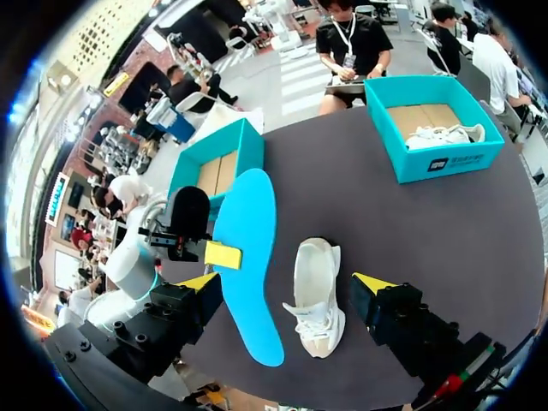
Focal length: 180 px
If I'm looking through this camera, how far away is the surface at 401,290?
Close to 0.070m.
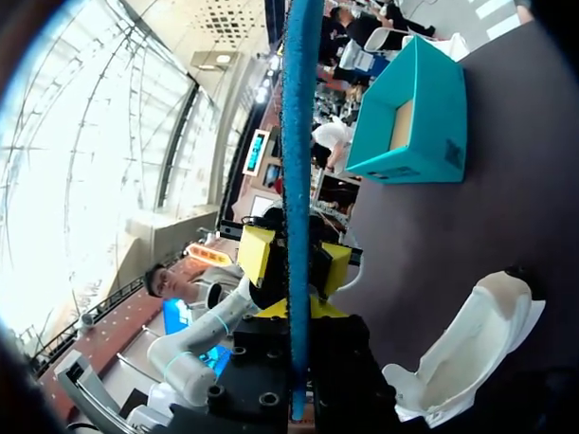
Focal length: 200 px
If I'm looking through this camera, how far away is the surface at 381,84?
Close to 0.460m.
